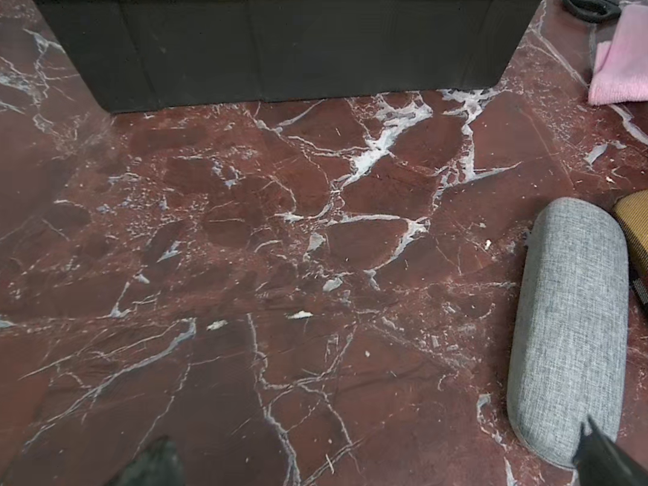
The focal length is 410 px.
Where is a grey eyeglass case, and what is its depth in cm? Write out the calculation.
Pixel: (567, 362)
Edge pixels: (556, 466), (585, 202)
Apparent span = sqrt((585 - 556)^2 + (466 - 202)^2) = 266 px
Real span ≈ 16.0 cm
Depth = focal length * real span / apparent span = 410 * 16.0 / 266 = 24.7 cm
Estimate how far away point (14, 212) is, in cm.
26.2
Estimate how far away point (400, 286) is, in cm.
27.7
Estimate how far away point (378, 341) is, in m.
0.257
